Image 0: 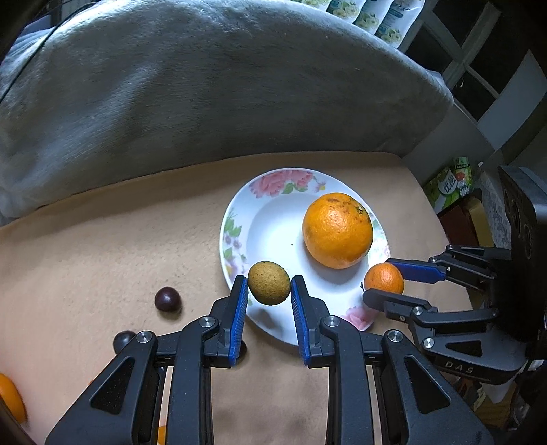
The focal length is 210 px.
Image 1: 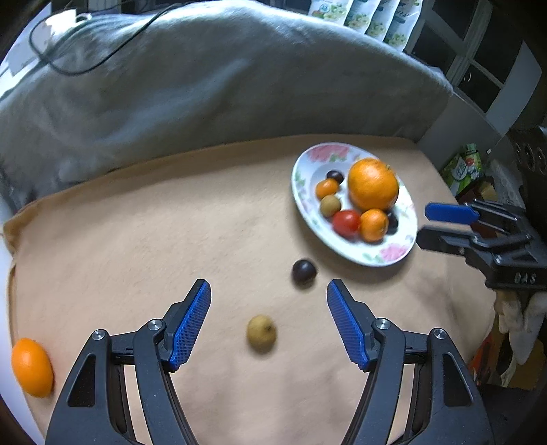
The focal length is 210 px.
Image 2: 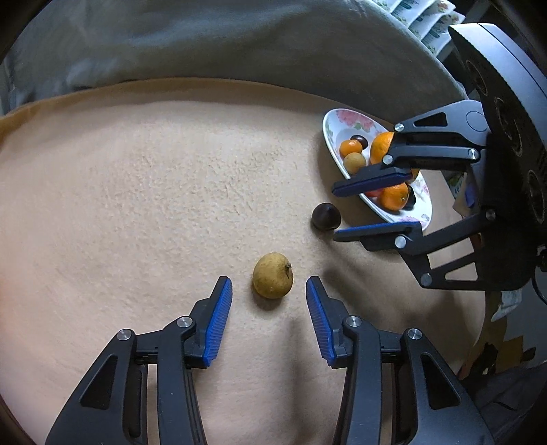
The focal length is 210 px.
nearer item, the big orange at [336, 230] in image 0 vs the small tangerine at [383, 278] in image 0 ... The small tangerine
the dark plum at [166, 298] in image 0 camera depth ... 6 in
